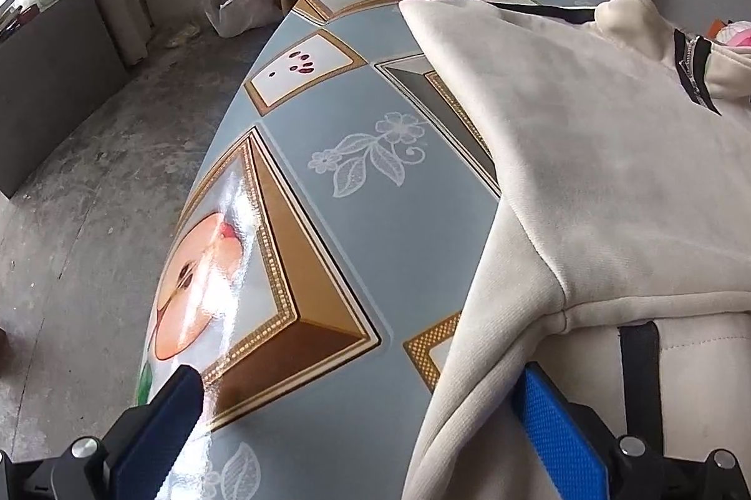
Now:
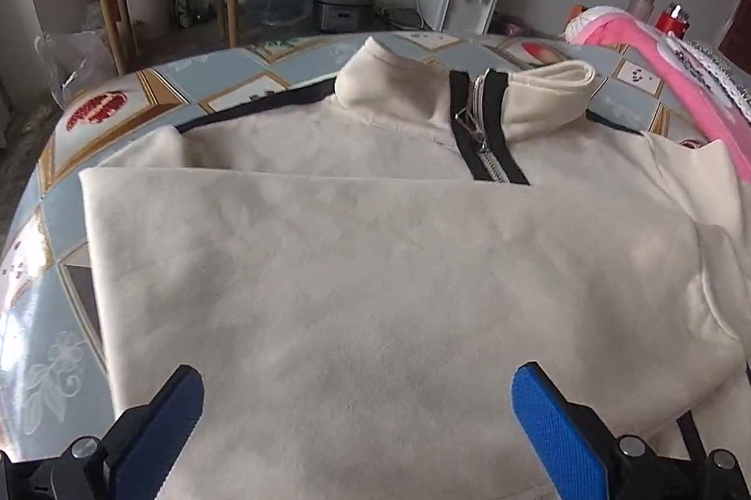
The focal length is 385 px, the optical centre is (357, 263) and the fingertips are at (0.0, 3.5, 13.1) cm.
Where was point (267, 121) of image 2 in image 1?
[551, 22]
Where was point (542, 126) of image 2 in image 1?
[730, 92]
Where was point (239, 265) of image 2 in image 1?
[575, 99]
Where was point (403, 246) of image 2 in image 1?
[672, 130]
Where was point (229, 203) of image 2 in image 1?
[556, 59]
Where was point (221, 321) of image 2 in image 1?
[577, 129]
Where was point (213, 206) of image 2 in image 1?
[544, 56]
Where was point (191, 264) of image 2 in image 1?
[539, 85]
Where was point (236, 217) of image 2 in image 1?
[563, 70]
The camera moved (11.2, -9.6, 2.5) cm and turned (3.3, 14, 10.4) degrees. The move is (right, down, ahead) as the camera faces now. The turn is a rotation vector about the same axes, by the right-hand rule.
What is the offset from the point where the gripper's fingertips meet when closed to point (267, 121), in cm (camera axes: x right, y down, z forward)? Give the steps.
Match in image 1: (551, 22)
Lens distortion: too large to triangulate
Depth ≈ 24.6 cm
Right of the camera ≈ -6.1 cm
Down from the camera ≈ -9.7 cm
From the fingertips = (right, down, depth) - fingertips = (-6.1, -9.7, 24.6) - (0.0, 3.5, 13.1) = (-6.1, -13.2, 11.5) cm
If I closed now, would that point be between the fingertips? no
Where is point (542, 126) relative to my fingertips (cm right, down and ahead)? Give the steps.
Match in image 1: (730, 92)
Lens distortion: too large to triangulate
Depth ≈ 26.2 cm
Right of the camera ≈ 14.5 cm
Down from the camera ≈ -10.6 cm
From the fingertips = (right, down, depth) - fingertips = (14.5, -10.6, 26.2) - (0.0, 3.5, 13.1) = (14.5, -14.1, 13.1) cm
If I closed now, would that point be between the fingertips? no
